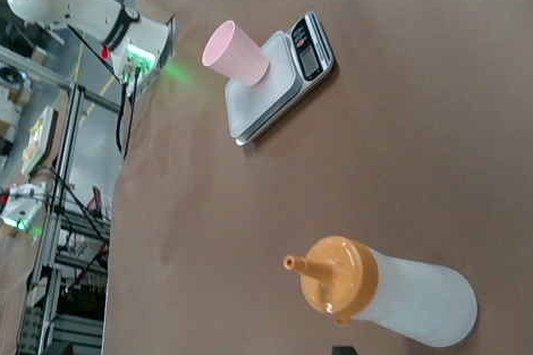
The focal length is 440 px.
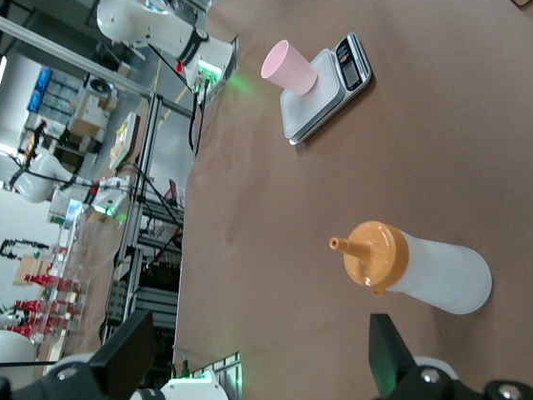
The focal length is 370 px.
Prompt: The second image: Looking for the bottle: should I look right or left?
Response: Right.

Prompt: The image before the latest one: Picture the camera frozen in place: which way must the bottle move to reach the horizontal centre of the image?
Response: Left.

